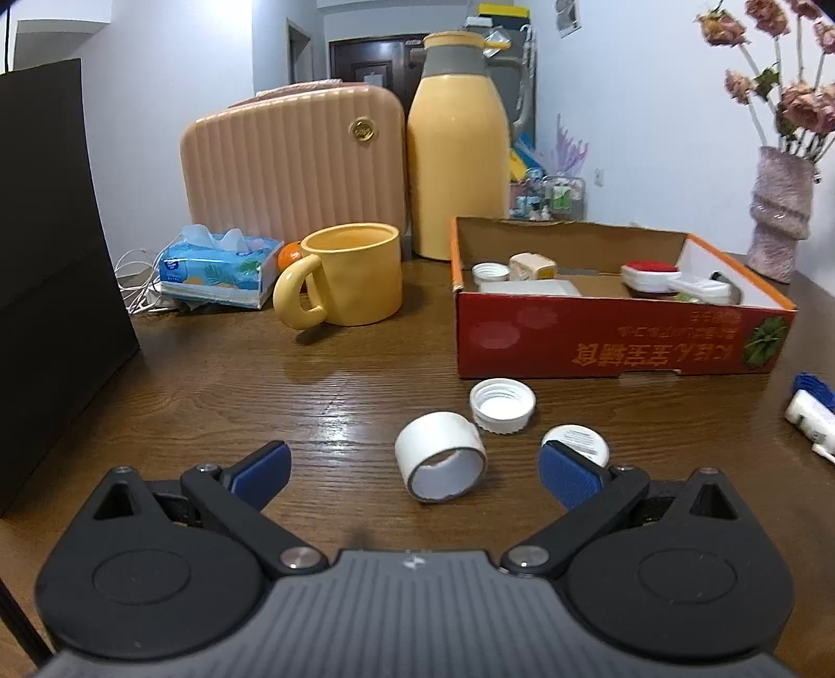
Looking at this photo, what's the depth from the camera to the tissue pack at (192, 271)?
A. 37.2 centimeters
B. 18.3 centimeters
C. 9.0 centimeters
A. 37.2 centimeters
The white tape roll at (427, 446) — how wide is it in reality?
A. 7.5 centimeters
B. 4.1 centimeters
B. 4.1 centimeters
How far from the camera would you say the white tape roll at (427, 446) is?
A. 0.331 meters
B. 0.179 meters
B. 0.179 meters
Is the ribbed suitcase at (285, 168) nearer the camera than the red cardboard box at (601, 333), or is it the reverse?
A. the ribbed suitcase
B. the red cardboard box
B. the red cardboard box
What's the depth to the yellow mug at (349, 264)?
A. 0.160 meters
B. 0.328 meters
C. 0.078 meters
B. 0.328 meters
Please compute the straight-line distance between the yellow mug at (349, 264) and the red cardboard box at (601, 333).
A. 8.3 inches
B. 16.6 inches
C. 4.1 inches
A. 8.3 inches
